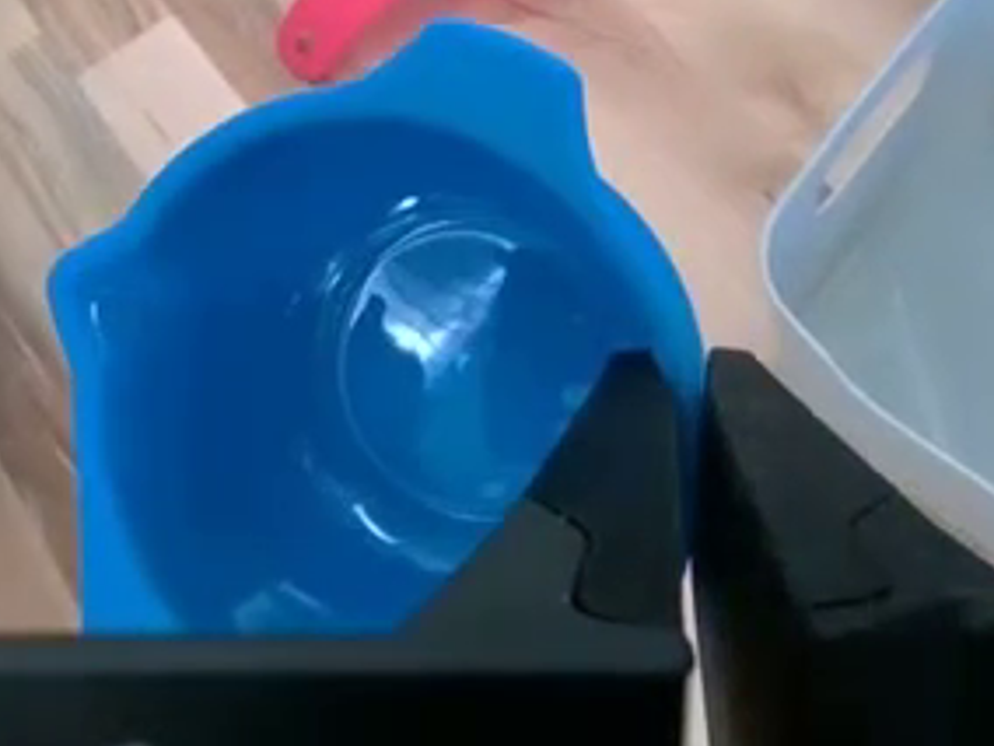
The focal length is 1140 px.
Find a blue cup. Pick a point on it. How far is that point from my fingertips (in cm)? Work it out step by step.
Where the fingertips would meet: pixel (652, 409), depth ≈ 10.9 cm
Blue cup: pixel (365, 292), depth ≈ 13.1 cm
Ahead = object depth − fingertip depth = 13.1 − 10.9 = 2.2 cm
Right of the fingertips ≈ -3.1 cm
Down from the fingertips ≈ -1.0 cm
Distance = √(ahead² + right² + down²) = √(2.2² + (-3.1)² + (-1.0)²) = 3.9 cm
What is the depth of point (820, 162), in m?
0.289
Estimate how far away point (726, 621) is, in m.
0.076
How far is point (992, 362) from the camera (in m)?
0.339
